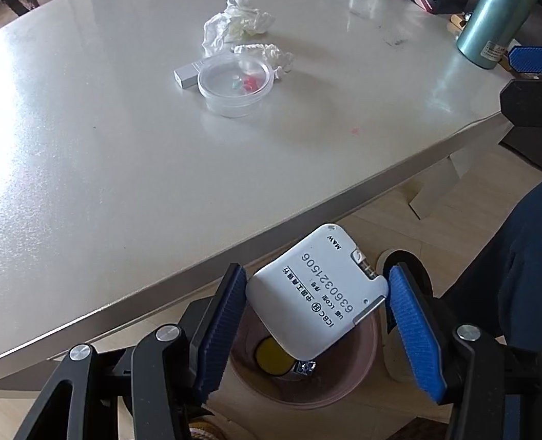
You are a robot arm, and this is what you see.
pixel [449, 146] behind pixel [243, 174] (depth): 41 millimeters
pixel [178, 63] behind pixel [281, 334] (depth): 154 millimeters
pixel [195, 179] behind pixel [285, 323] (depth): 100 millimeters
